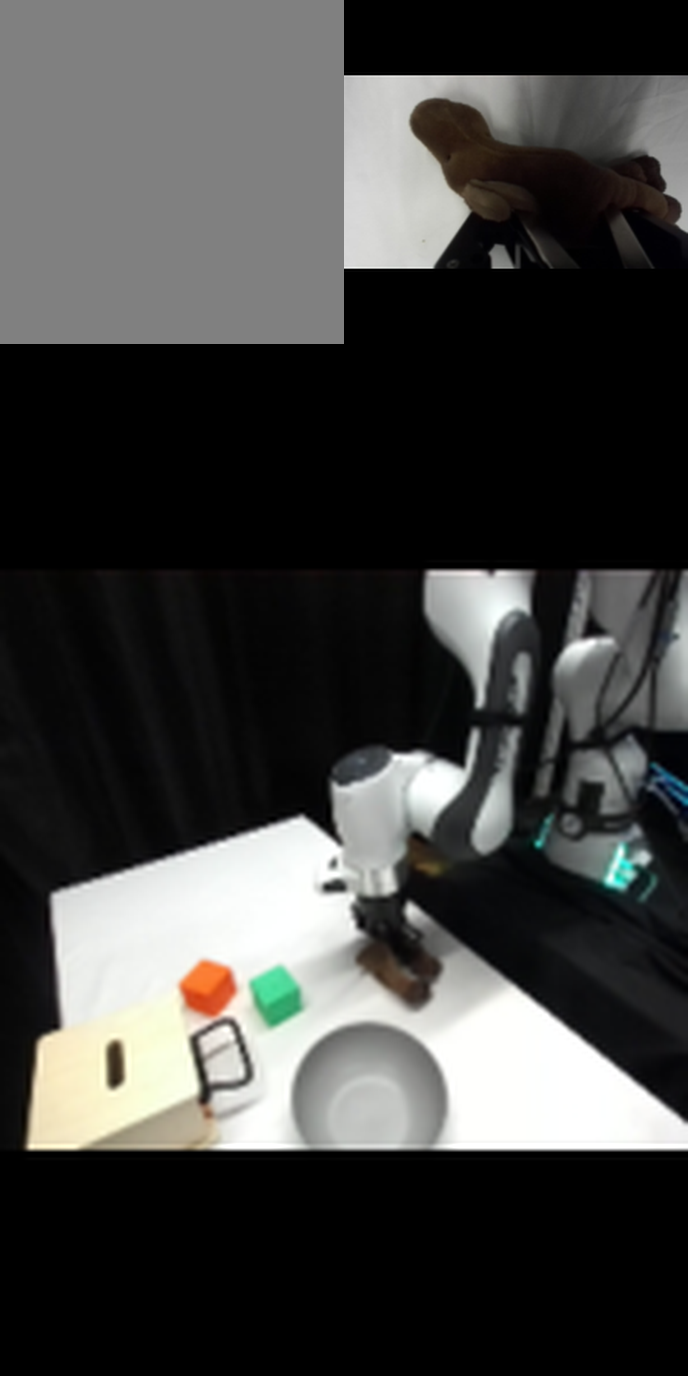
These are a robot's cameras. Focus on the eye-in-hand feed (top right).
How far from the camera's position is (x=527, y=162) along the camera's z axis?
105 mm

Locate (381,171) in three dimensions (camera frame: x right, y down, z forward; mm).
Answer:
(-111, -3, 153)

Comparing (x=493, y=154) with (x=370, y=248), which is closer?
(x=493, y=154)

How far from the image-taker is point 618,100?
0.147m

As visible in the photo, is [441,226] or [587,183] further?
[441,226]

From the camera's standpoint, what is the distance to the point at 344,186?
0.506ft

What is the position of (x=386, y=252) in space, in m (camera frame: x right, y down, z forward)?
(-0.115, 0.070, 0.164)

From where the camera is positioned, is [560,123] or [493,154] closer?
[493,154]

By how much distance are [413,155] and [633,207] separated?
16.3 cm

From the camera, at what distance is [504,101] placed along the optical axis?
0.478ft

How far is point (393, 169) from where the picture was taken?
15.3cm

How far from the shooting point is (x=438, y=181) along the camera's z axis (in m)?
0.155

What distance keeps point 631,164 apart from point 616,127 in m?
0.038

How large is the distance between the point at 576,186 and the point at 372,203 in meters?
0.165

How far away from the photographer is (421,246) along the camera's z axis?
164mm

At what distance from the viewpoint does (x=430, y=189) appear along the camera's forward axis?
6.15 inches

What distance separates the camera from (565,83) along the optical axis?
0.144 m

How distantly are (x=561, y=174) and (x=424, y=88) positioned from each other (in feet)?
0.403

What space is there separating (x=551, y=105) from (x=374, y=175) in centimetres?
15.6

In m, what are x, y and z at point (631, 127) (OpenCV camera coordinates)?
(0.094, -0.038, 0.151)

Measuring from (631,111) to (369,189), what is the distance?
225 millimetres
